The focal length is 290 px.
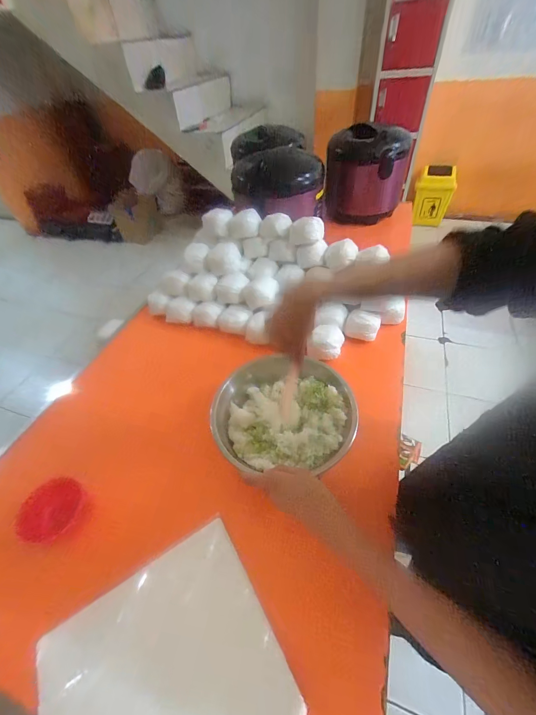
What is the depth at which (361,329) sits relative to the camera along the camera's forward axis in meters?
0.637

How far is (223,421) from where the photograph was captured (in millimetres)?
514

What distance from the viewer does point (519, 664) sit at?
22.8cm

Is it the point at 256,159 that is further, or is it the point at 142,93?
the point at 142,93

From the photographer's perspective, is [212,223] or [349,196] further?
[349,196]

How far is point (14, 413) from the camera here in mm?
1761

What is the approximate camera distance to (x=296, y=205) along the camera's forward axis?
0.848m

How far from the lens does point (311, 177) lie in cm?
78.7

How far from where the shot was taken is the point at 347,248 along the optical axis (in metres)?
0.676

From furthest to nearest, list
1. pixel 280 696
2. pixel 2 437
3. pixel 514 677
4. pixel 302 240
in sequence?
pixel 2 437 > pixel 302 240 > pixel 280 696 > pixel 514 677

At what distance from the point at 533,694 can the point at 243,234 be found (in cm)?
79.5

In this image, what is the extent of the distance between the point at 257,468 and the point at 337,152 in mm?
853

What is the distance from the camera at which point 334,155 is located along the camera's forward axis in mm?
820

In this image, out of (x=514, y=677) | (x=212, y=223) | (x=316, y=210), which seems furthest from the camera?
(x=316, y=210)

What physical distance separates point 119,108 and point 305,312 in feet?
8.460

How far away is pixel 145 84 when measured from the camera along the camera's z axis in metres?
1.766

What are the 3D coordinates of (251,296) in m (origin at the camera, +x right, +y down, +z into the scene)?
(-0.037, -0.141, 0.681)

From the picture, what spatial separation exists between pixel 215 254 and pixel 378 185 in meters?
0.663

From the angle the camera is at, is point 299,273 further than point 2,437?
No

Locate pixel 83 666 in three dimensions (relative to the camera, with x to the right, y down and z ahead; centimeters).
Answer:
(-20.4, 34.3, 32.7)

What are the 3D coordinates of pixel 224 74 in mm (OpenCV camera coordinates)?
(-305, -1962, 2043)

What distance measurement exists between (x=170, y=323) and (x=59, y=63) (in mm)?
2188

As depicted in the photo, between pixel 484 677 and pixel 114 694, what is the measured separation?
0.357 m
